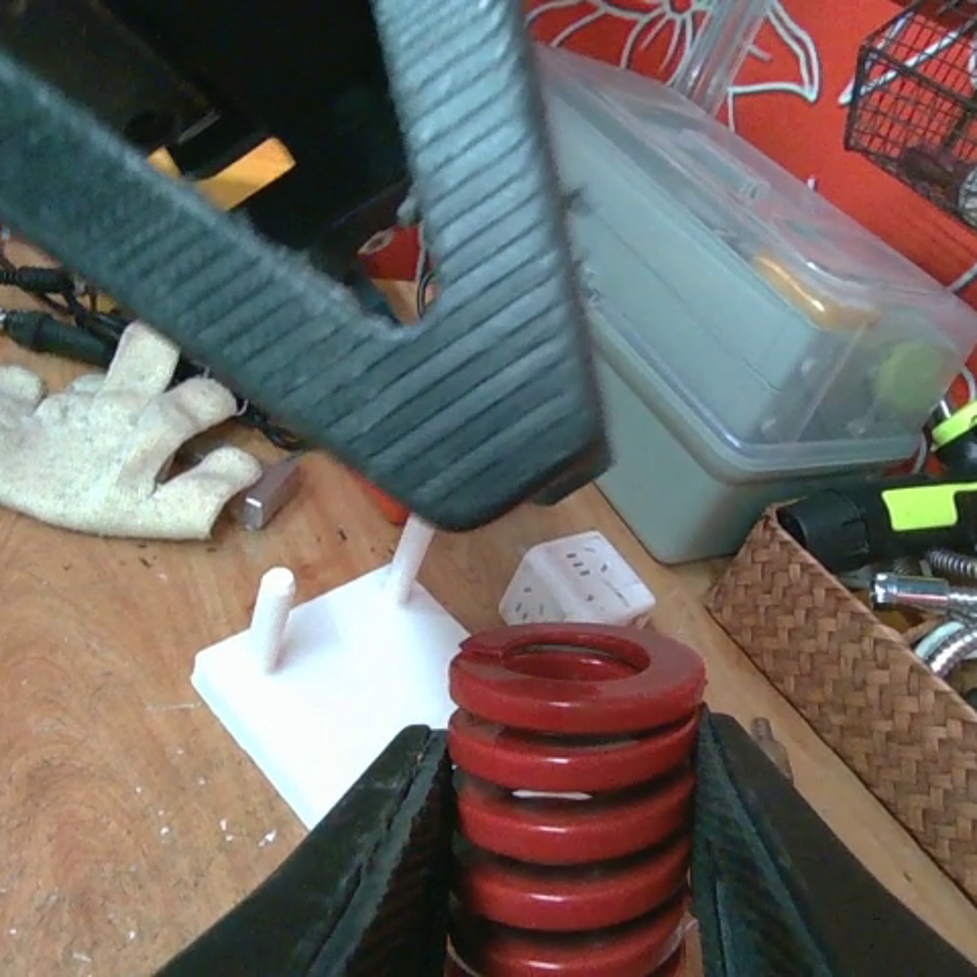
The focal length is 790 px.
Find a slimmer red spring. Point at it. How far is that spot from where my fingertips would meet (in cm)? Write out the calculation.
Where the fingertips would meet: at (572, 757), depth ≈ 9.6 cm
Slimmer red spring: at (575, 727), depth ≈ 7.8 cm
Ahead = object depth - fingertip depth = 7.8 - 9.6 = -1.8 cm
Right of the fingertips ≈ 0.0 cm
Down from the fingertips ≈ -0.9 cm
Straight-line distance = √(ahead² + right² + down²) = √((-1.8)² + 0.0² + (-0.9)²) = 2.0 cm
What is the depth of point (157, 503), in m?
0.386
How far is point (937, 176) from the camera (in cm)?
46.5
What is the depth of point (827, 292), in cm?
44.2
